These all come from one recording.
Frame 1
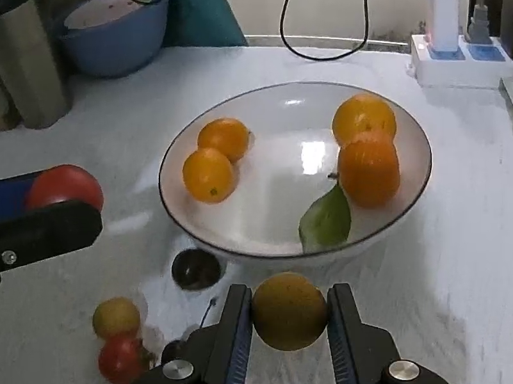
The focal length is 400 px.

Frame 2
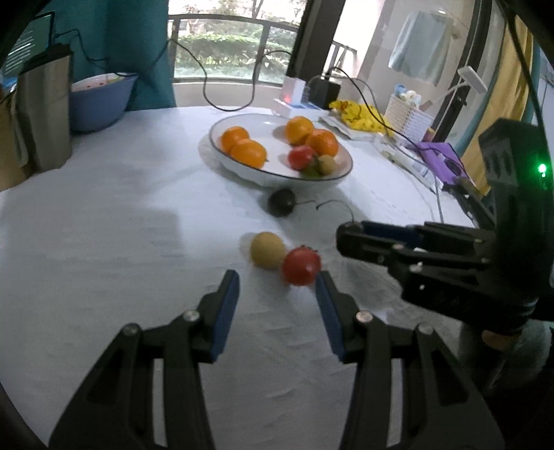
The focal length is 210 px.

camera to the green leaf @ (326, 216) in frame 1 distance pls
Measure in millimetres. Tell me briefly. 228 millimetres or so.
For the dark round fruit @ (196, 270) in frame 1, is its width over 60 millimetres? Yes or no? no
